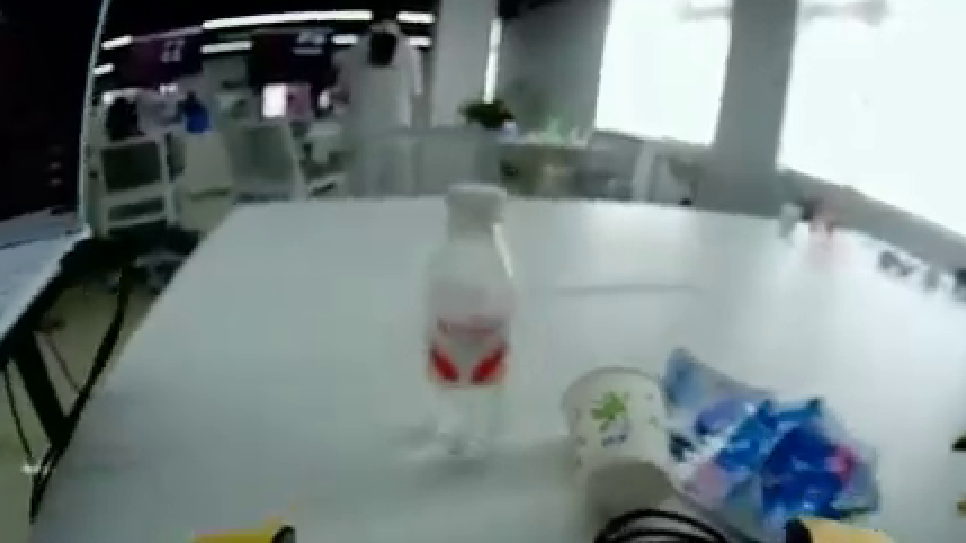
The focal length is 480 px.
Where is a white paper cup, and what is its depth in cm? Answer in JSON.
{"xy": [611, 404], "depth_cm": 29.1}
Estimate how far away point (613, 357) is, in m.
0.472
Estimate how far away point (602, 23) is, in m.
3.871
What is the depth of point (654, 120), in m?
3.530
